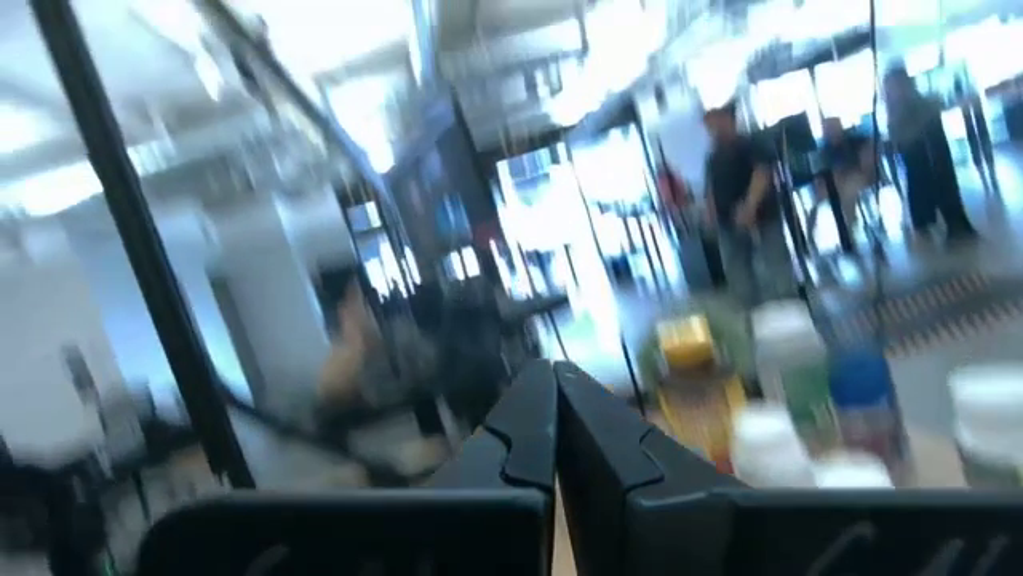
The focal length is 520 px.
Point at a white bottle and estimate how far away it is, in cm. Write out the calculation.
Location: (769, 450)
Edge pixels: (732, 445), (803, 445)
Apparent size = 803 - 732 = 71 px
Actual size: about 5.0 cm
Distance from the camera = focal length * actual size / apparent size = 520 * 5.0 / 71 = 36.6 cm
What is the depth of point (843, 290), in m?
2.549
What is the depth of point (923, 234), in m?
2.952
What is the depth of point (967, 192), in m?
3.072
